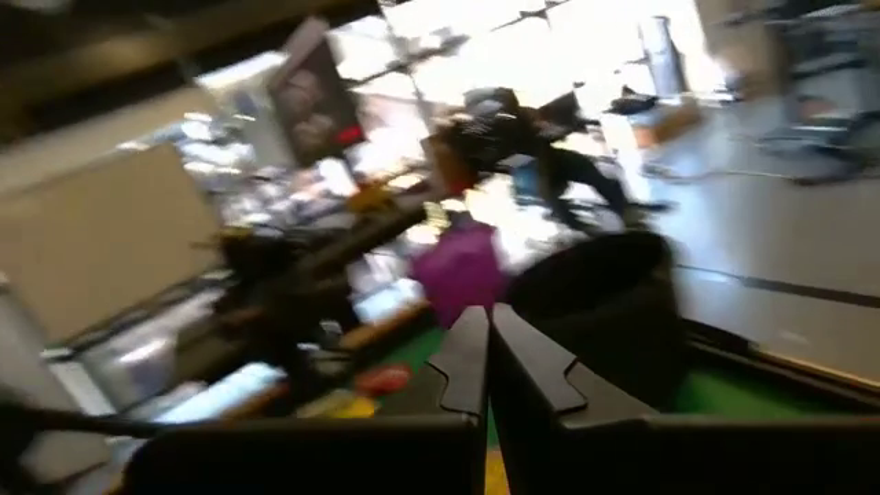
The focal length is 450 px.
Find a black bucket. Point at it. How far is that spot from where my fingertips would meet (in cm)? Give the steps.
Where the fingertips would meet: pixel (491, 324), depth ≈ 10.9 cm
Black bucket: pixel (575, 301), depth ≈ 50.5 cm
Forward = object depth − fingertip depth = 50.5 − 10.9 = 39.6 cm
Right of the fingertips ≈ 13.3 cm
Down from the fingertips ≈ 4.2 cm
Straight-line distance = √(forward² + right² + down²) = √(39.6² + 13.3² + 4.2²) = 42.0 cm
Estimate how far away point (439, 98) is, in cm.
380.9
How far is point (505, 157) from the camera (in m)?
2.709
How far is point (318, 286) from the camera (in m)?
0.581
